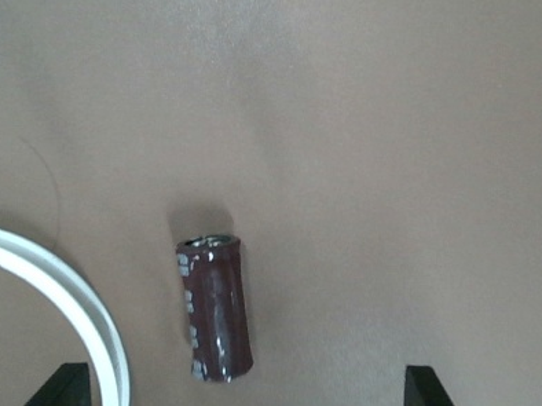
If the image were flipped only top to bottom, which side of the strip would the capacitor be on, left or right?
right
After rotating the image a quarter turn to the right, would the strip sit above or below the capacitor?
above
